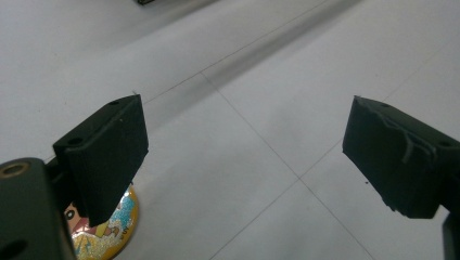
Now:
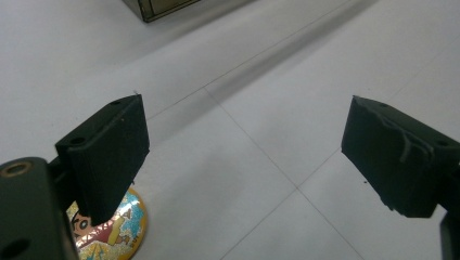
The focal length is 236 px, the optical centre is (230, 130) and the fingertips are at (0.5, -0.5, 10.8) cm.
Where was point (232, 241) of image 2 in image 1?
[230, 233]
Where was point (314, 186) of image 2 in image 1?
[317, 177]
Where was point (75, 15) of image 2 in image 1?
out of view
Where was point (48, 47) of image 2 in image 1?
[36, 28]
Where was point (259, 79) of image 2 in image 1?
[260, 64]
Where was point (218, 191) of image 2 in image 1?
[215, 181]
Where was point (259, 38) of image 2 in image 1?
[261, 21]
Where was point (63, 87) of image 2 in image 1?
[52, 70]
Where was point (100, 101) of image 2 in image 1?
[91, 86]
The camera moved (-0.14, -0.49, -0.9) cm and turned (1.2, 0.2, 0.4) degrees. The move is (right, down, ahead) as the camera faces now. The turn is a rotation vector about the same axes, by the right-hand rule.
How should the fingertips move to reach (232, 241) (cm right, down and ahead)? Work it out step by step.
Match in image 1: (230, 233)
Lens distortion: small
Without the rotation = (230, 233) rotated by (-1.2, -0.2, -0.4) degrees = (230, 239)
Parallax in x = 230 - 232 = -2 px, too small to triangulate
Depth ~ 12.4 cm
Right of the camera = (x - centre x) * depth / focal length = (232 - 230) * 12.4 / 236 = 0.1 cm
Down from the camera = (y - centre y) * depth / focal length = (241 - 130) * 12.4 / 236 = 5.8 cm
Offset = (right, down, depth) - fingertips = (0.1, 5.8, 12.4) - (0.5, -0.5, 10.8) = (-0.4, 6.3, 1.6) cm
Between the fingers? no
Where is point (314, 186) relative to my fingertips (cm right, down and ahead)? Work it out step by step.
Match in image 1: (317, 177)
Lens distortion: small
Without the rotation = (317, 177) rotated by (-1.2, -0.2, -0.4) degrees = (317, 181)
Parallax in y = 181 - 186 = -5 px, too small to triangulate
Depth ~ 14.1 cm
Right of the camera = (x - centre x) * depth / focal length = (314 - 230) * 14.1 / 236 = 5.0 cm
Down from the camera = (y - centre y) * depth / focal length = (186 - 130) * 14.1 / 236 = 3.3 cm
Offset = (right, down, depth) - fingertips = (5.0, 3.3, 14.1) - (0.5, -0.5, 10.8) = (4.5, 3.8, 3.3) cm
Between the fingers? no
